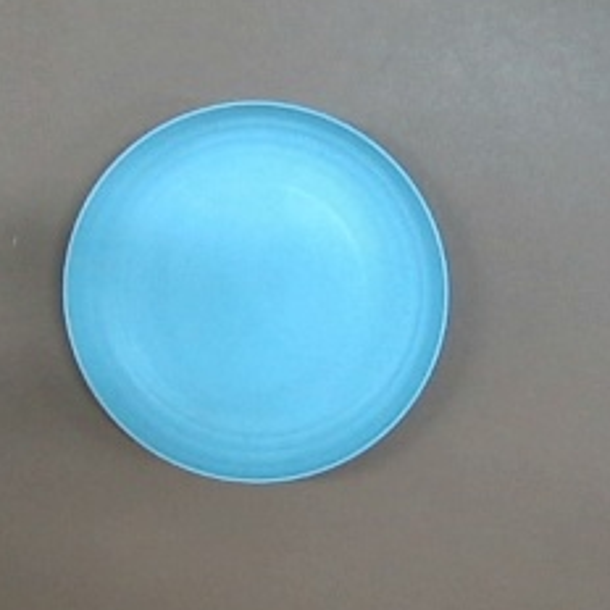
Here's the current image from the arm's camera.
Could a parallel gripper set to 420mm close around the blue plate?
[A] Yes
[B] No
Answer: [A] Yes
Please report the distance between the lens and the blue plate.
[A] 358mm
[B] 542mm
[C] 821mm
[D] 1243mm
Answer: [B] 542mm
